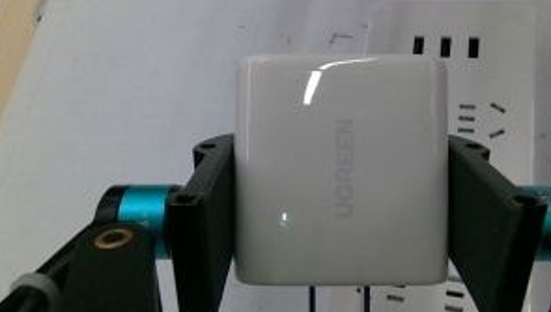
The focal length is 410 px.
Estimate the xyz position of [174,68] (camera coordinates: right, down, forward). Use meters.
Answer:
(-0.072, -0.063, 0.298)

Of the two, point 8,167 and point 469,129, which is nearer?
point 469,129

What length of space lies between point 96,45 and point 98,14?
3.1cm

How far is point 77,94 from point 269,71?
0.28m

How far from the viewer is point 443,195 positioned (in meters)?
0.08

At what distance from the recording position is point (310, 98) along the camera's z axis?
0.262 ft

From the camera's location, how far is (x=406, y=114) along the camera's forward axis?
0.259 ft

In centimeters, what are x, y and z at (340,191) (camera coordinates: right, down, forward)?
(1.3, 0.7, 7.8)

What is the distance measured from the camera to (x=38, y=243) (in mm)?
285

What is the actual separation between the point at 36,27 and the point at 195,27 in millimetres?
173

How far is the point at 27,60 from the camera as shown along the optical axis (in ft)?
1.14

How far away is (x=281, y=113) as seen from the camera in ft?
0.26

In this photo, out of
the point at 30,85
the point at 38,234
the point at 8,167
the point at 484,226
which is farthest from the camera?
the point at 30,85

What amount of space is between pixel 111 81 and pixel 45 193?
9.3cm

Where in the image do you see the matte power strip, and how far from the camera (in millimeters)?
(466,68), 204 millimeters

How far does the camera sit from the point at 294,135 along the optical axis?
0.260ft

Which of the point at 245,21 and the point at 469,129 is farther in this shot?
the point at 245,21

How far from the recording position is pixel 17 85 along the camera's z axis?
340 mm
